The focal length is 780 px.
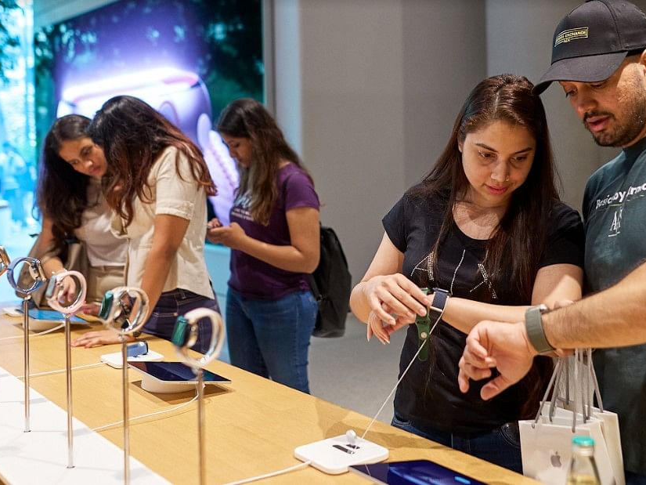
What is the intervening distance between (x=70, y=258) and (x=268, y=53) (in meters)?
3.16

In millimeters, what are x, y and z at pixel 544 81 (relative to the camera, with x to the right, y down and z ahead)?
(418, -302, 1449)

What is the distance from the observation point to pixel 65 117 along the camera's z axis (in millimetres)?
2810

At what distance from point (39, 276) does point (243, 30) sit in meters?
4.27

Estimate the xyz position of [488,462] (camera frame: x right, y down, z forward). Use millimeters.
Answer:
(297, 396, 1386)

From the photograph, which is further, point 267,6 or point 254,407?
point 267,6

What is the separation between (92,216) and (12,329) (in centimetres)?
48

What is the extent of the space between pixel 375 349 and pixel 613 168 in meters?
4.06

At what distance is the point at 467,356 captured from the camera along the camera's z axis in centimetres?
133

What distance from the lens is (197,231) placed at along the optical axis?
8.12ft

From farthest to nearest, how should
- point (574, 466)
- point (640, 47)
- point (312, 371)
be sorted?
point (312, 371) > point (640, 47) > point (574, 466)

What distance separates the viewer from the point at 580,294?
4.94ft

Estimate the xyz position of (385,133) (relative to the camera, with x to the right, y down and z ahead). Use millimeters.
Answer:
(471, -818, 5816)

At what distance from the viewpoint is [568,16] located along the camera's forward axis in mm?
1481

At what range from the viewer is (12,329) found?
107 inches

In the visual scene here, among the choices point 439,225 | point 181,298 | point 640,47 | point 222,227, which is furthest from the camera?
point 222,227

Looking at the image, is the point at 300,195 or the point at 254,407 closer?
the point at 254,407

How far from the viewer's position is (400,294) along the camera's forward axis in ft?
4.79

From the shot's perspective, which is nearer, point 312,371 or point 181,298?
point 181,298

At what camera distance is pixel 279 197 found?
9.97 feet

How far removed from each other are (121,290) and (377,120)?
4.63 metres

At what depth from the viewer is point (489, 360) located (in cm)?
130

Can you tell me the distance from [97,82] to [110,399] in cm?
563
